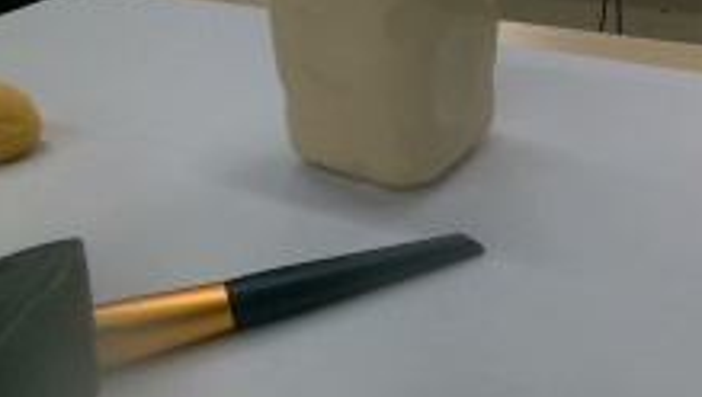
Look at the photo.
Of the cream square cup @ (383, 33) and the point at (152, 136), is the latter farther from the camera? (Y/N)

Y

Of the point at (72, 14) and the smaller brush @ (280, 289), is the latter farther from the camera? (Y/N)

N

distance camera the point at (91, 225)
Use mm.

310 mm

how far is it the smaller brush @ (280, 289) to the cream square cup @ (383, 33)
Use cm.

10.4 cm

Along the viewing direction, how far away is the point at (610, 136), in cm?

33.5 cm

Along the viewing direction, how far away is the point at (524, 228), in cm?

27.7 cm

